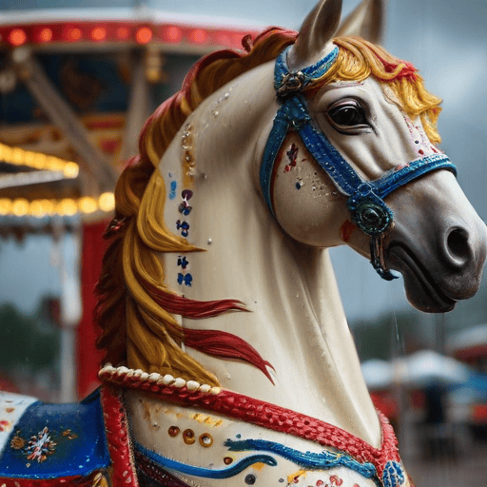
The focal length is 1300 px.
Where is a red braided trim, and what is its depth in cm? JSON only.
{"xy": [271, 417], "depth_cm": 165.6}
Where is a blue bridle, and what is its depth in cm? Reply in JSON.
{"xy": [333, 160], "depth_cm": 167.2}
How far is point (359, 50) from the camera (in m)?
1.708
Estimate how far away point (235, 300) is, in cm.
172.9
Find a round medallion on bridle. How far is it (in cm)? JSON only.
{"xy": [372, 218], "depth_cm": 164.2}
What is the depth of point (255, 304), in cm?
173.3
